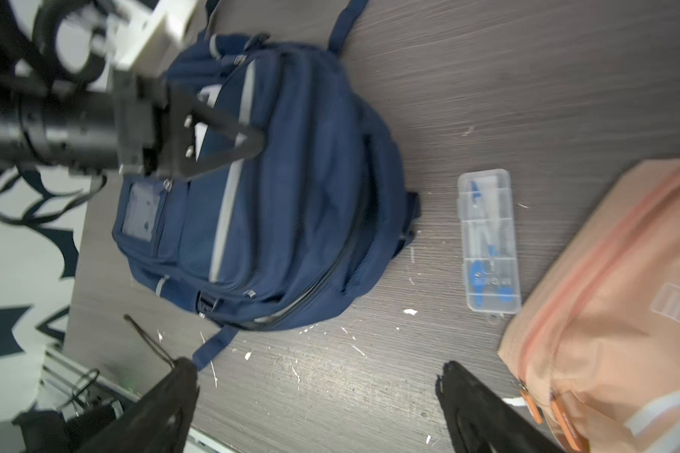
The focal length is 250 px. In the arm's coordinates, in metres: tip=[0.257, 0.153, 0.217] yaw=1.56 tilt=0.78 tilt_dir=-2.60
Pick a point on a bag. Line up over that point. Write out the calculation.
Bag: pixel (261, 242)
Going straight down, the gripper lands at: (406, 309)
Gap right in the picture: about -0.091 m
Gap up in the picture: about 0.058 m
Picture right, in the arm's axes = (cos(yaw), sin(yaw)) = (cos(1.56), sin(1.56)) = (0.011, 1.000)
Picture up, in the arm's axes = (-sin(yaw), cos(yaw)) = (-1.000, 0.011)
Move = gap right * picture right + gap up * picture up = -0.091 * (0.011, 1.000) + 0.058 * (-1.000, 0.011) = (-0.059, -0.090) m
Target = tip + move = (0.257, 0.153) + (-0.059, -0.090) = (0.198, 0.063) m
Distance to move = sqrt((-0.059)^2 + (-0.090)^2) = 0.108 m
Lined up already (within 0.02 m)? 0.108 >= 0.02, so no
